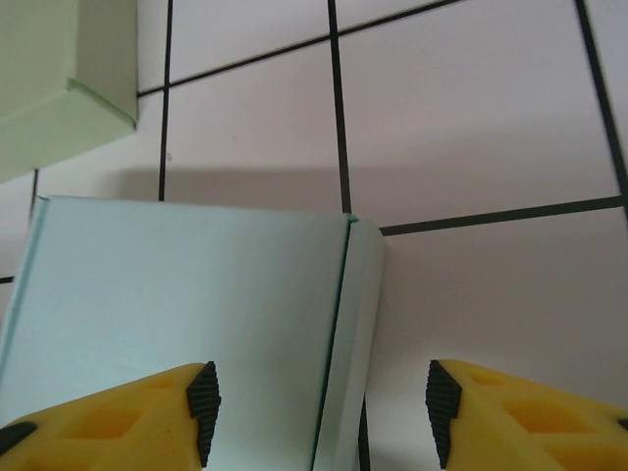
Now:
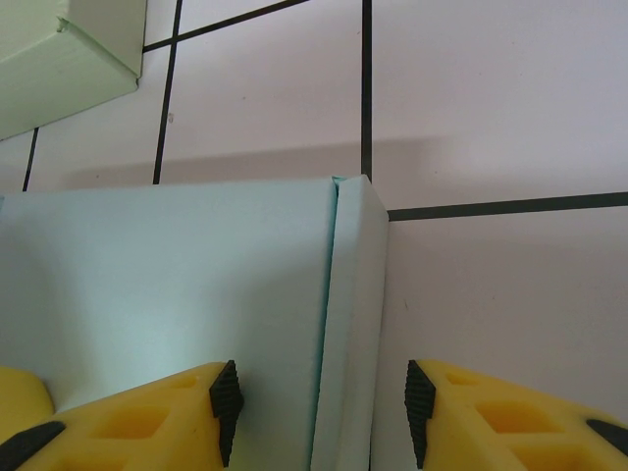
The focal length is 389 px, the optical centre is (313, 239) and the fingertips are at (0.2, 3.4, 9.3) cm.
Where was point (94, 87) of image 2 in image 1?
[95, 132]
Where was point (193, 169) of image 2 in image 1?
[194, 200]
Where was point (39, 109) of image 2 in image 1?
[43, 153]
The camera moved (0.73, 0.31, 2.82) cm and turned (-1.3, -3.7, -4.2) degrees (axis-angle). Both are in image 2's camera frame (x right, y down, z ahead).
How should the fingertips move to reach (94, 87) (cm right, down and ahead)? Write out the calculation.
Same point in image 1: (95, 132)
Lens distortion: small
Corrected for the turn = (95, 132) rotated by (1.3, 3.7, 4.2) degrees = (134, 112)
Parallax in x = 134 - 94 = 40 px
Pixels from centre = 134 - 313 = -179 px
Depth = (focal length · move right - pixels from centre · move ahead) / parallax = (389 · 0.73 - (-179) · 2.82) / 40 = (283.97 - (-504.78)) / 40 = 788.75 / 40 = 19.7 cm
Right of the camera = (x - centre x) · depth / focal length = (94 - 313) · 19.7 / 389 = -11.1 cm
Down from the camera = (y - centre y) · depth / focal length = (87 - 239) · 19.7 / 389 = -7.7 cm
Offset = (right, down, depth) - fingertips = (-11.1, -7.7, 19.7) - (0.2, 3.4, 9.3) = (-11.3, -11.1, 10.4) cm
Is that point where the fingertips would close? no
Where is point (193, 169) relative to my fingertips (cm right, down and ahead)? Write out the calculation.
Same point in image 1: (194, 200)
Lens distortion: small
Corrected for the turn = (194, 200) rotated by (1.3, 3.7, 4.2) degrees = (224, 184)
Parallax in x = 224 - 193 = 31 px
Pixels from centre = 224 - 313 = -89 px
Depth = (focal length · move right - pixels from centre · move ahead) / parallax = (389 · 0.73 - (-89) · 2.82) / 31 = (283.97 - (-250.98)) / 31 = 534.95 / 31 = 17.3 cm
Right of the camera = (x - centre x) · depth / focal length = (193 - 313) · 17.3 / 389 = -5.3 cm
Down from the camera = (y - centre y) · depth / focal length = (169 - 239) · 17.3 / 389 = -3.1 cm
Offset = (right, down, depth) - fingertips = (-5.3, -3.1, 17.3) - (0.2, 3.4, 9.3) = (-5.5, -6.5, 8.0) cm
Is that point where the fingertips would close? no
